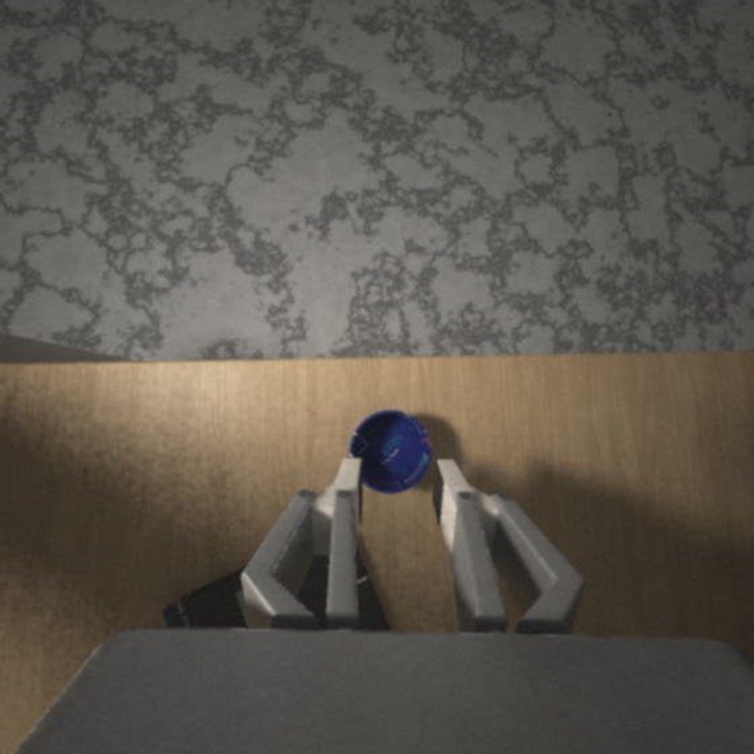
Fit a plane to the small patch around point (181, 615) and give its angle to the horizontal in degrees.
About 0°.

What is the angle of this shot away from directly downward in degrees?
About 7°.

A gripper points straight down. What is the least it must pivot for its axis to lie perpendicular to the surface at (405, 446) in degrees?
About 0°.

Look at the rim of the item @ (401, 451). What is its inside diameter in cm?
About 5.4 cm.

